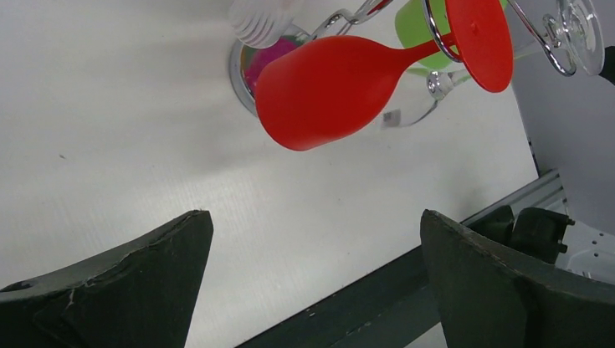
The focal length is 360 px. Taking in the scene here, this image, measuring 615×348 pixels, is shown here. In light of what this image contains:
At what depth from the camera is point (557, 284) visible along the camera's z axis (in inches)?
2.83

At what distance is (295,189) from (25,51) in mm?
342

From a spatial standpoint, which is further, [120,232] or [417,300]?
[417,300]

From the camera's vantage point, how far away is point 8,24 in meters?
0.38

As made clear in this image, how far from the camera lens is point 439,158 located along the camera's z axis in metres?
0.64

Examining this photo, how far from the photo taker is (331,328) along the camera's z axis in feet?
1.66

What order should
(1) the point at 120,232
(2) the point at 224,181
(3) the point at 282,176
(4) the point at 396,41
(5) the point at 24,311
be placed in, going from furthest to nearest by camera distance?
(4) the point at 396,41, (3) the point at 282,176, (2) the point at 224,181, (1) the point at 120,232, (5) the point at 24,311

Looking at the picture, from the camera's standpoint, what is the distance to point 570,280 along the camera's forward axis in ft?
0.25

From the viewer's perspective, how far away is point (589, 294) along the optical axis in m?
0.06

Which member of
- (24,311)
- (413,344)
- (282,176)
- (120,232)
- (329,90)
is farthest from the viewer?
(413,344)

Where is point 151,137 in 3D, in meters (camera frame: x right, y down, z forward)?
(-0.184, -0.043, 0.433)

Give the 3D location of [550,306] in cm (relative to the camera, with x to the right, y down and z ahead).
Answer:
(4.4, 2.4, 6.4)

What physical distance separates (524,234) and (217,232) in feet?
1.52

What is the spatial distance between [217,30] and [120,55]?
0.415 ft

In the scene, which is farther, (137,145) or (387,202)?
(387,202)

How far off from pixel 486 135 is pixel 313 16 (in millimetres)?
414

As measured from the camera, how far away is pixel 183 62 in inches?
18.12

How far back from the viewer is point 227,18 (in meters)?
0.49

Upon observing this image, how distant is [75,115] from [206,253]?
0.35 metres

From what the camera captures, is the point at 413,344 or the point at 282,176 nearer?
the point at 282,176

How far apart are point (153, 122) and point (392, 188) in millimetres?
363

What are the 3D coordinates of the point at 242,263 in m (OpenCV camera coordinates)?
(-0.082, 0.114, 0.462)

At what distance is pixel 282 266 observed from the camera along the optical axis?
1.593 ft
